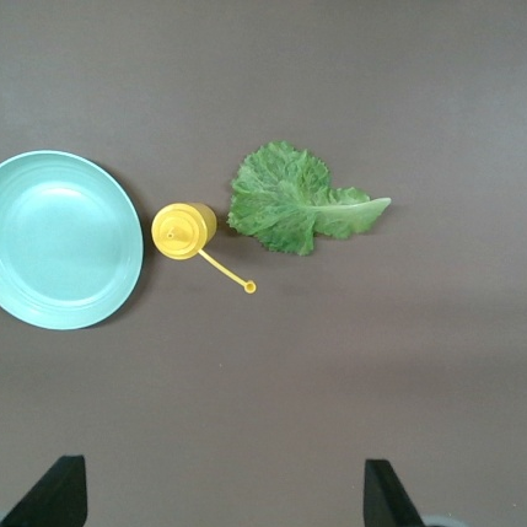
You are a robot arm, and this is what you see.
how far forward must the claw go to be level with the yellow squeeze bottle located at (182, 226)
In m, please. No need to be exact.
It's 0.25m.
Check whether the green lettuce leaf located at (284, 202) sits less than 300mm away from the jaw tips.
no
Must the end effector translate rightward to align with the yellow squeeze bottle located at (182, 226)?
no
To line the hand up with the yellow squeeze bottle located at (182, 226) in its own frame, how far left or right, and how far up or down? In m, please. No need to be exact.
The gripper should go 0.05m left and 0.09m up.
